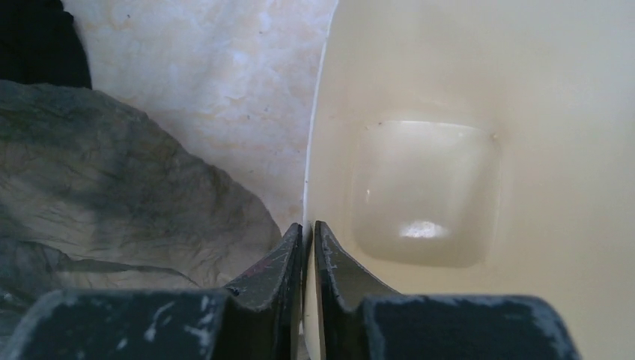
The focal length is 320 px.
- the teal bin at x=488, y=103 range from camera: can't see any teal bin
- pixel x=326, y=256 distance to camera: 10.0 cm
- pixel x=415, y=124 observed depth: 36.9 cm
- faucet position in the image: faucet not found
